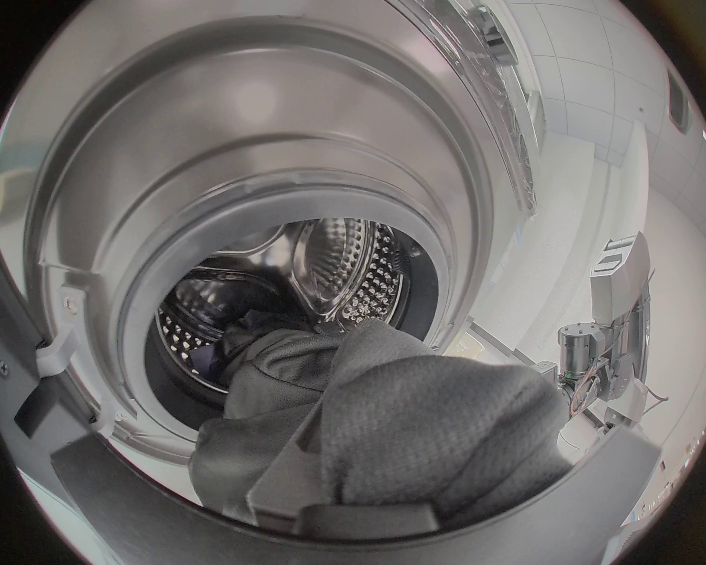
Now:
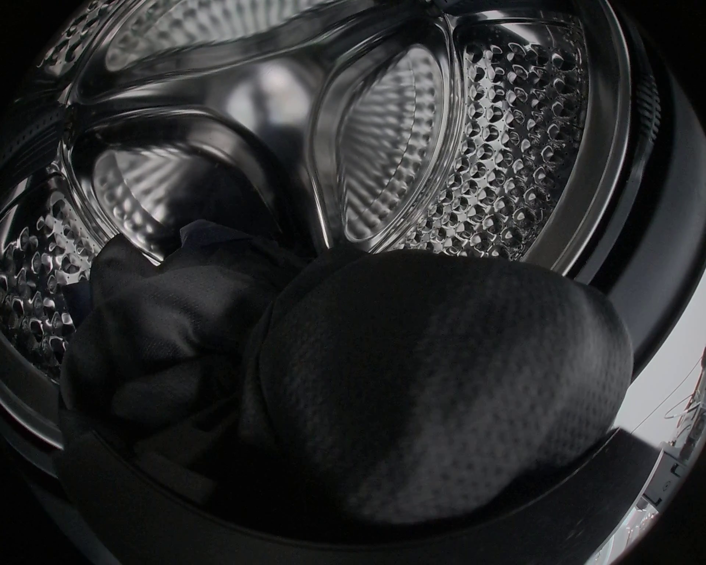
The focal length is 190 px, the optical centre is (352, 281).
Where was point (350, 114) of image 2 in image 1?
[307, 253]
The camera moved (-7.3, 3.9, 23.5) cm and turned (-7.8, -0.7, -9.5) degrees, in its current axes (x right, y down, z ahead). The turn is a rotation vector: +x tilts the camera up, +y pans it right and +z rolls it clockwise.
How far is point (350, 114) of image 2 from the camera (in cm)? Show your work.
Match in image 1: (307, 253)
Lens distortion: too large to triangulate
Depth by eye ≈ 15.1 cm
